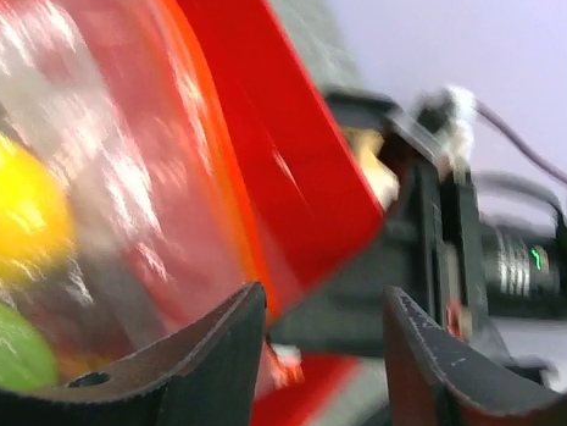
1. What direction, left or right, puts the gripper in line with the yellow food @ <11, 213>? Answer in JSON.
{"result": "left"}
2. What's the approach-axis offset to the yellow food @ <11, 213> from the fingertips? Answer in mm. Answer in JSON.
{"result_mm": 67}
